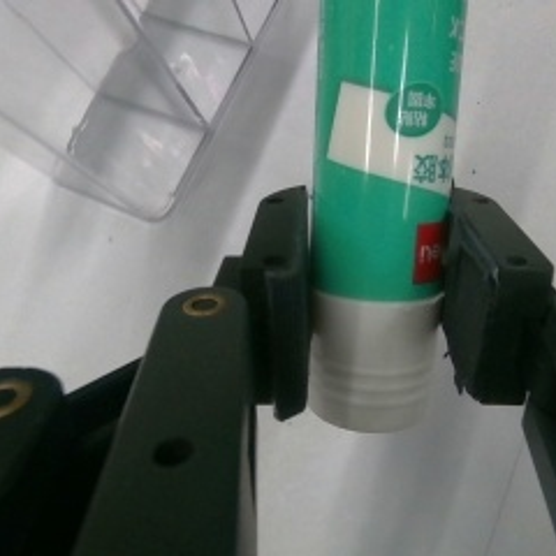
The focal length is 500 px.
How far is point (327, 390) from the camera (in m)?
0.100
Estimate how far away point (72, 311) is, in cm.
19.4
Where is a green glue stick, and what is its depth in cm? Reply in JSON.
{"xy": [390, 40], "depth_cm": 8.4}
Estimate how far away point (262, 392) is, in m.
0.086
